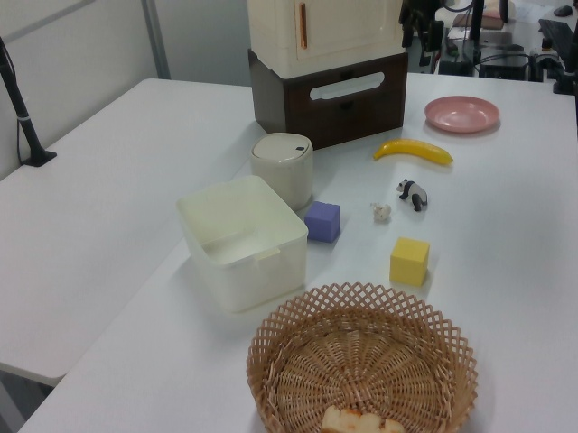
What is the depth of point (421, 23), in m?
1.148
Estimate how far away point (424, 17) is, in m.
1.130
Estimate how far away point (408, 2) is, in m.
1.129
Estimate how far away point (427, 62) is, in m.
1.178
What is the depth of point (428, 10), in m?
1.117
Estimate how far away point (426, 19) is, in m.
1.127
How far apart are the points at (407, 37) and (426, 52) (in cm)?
10.1
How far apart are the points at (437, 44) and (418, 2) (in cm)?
9.4
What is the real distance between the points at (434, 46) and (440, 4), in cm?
8.2
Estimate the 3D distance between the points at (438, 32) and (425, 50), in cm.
5.0
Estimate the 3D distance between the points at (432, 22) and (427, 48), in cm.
5.2
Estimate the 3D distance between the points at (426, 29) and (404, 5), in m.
0.093
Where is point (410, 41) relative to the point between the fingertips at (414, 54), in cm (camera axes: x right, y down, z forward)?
-0.4, -3.6, 2.5
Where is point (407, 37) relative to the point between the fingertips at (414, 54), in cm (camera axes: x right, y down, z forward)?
-1.3, -4.3, 1.5
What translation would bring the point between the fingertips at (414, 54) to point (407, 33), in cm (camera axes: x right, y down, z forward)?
-1.4, -4.9, 0.9
